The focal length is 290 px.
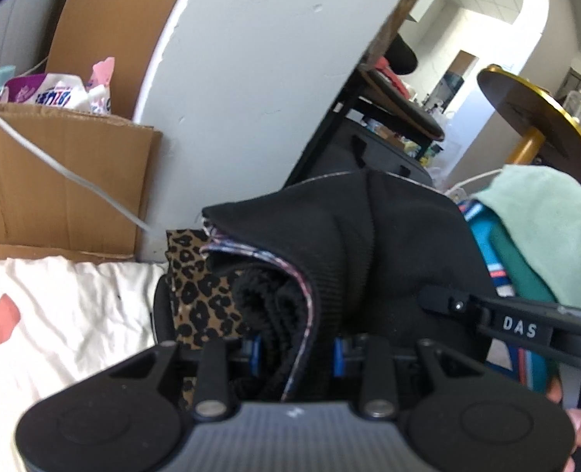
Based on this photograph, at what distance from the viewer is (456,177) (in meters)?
1.62

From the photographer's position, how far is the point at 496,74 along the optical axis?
1.925 feet

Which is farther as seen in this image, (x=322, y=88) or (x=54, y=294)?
(x=322, y=88)

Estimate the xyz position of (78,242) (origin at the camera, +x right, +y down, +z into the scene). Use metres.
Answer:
(-0.302, 0.003, 0.322)

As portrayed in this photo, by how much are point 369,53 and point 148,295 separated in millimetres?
488

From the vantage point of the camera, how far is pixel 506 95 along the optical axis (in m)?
0.65

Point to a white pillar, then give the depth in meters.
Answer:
[252,81], 0.292 meters

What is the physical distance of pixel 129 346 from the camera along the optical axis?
0.866 ft

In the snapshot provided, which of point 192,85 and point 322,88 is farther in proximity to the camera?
point 322,88

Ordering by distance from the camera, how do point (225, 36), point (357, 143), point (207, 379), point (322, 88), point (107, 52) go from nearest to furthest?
point (207, 379), point (225, 36), point (322, 88), point (107, 52), point (357, 143)

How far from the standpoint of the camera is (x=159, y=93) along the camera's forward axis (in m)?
0.26

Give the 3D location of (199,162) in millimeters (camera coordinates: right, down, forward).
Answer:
(-114, -94, 336)

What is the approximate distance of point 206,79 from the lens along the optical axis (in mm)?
270

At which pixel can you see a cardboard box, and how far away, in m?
(65, 176), 0.255 m

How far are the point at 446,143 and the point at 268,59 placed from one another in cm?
173.4

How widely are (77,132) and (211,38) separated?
0.17 meters

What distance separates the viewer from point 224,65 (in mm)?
266

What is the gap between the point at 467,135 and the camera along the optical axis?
1.48 metres

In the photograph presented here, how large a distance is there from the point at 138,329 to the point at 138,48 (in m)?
0.52

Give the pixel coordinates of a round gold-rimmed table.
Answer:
(538, 122)
